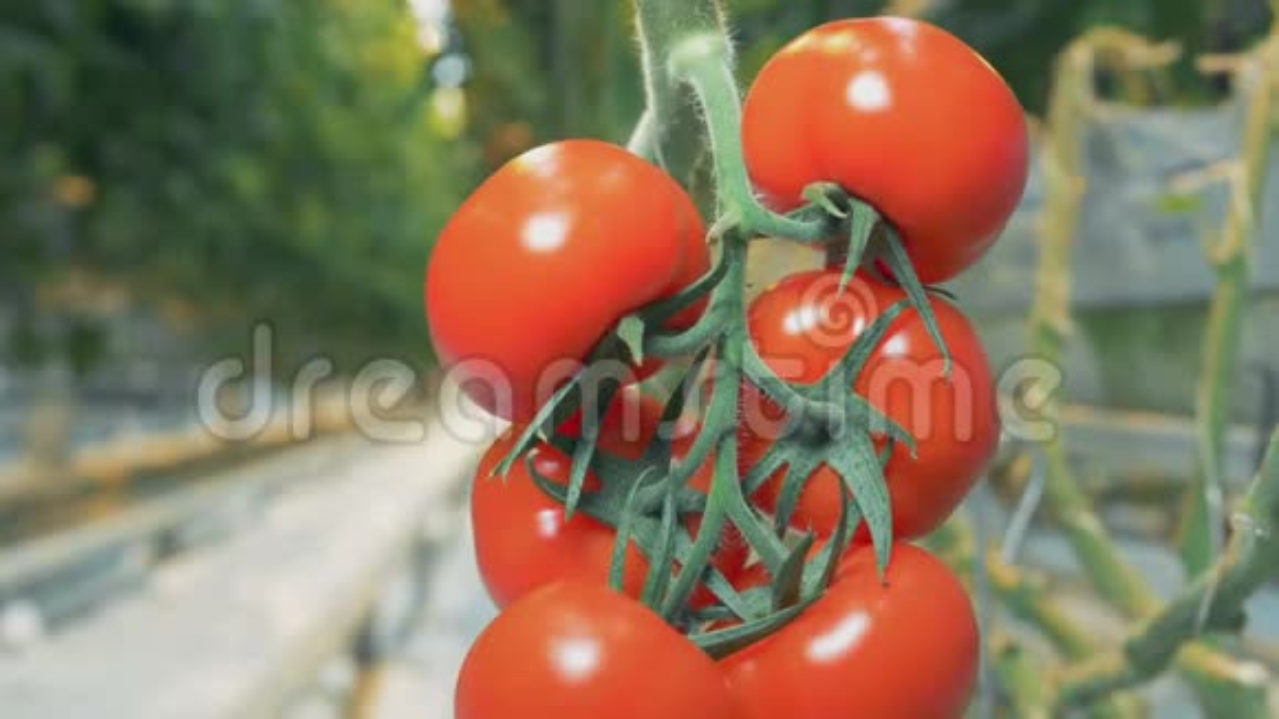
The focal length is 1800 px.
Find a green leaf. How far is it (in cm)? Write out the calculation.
Position in the image: (867, 490)
Opposite edges: (850, 437), (887, 567)
Size in pixels = √((887 − 850)² + (567 − 437)²) = 135 px
Actual size ≈ 3.0 cm
Depth = focal length × actual size ÷ size in pixels = 1800 × 3.0 ÷ 135 = 40.0 cm
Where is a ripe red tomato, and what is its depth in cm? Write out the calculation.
Position in the image: (891, 133)
Opposite edges: (761, 71), (1019, 195)
Size in pixels = √((1019 − 761)² + (195 − 71)²) = 286 px
Actual size ≈ 6.7 cm
Depth = focal length × actual size ÷ size in pixels = 1800 × 6.7 ÷ 286 = 42.2 cm
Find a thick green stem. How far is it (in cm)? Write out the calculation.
Position in the image: (1229, 323)
Opposite edges: (1194, 574), (1273, 40)
Size in pixels = √((1273 − 1194)² + (574 − 40)²) = 540 px
Actual size ≈ 24.1 cm
Depth = focal length × actual size ÷ size in pixels = 1800 × 24.1 ÷ 540 = 80.3 cm
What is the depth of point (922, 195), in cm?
41.5
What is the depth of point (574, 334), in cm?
41.6
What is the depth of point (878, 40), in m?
0.42
